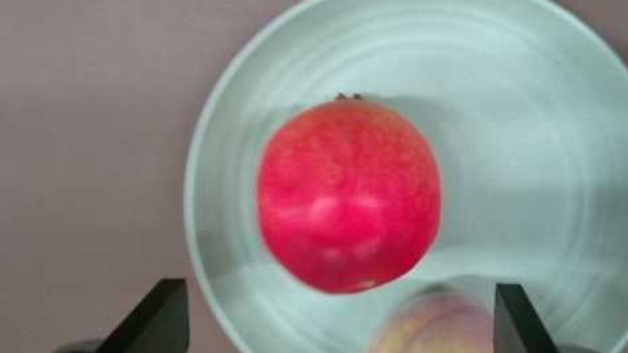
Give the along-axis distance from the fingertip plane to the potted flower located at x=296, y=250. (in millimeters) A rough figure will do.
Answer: can't see any potted flower
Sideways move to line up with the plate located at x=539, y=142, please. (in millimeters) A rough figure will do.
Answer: right: 92 mm
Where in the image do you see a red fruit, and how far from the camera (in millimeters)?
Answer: x=348, y=193, 200 mm
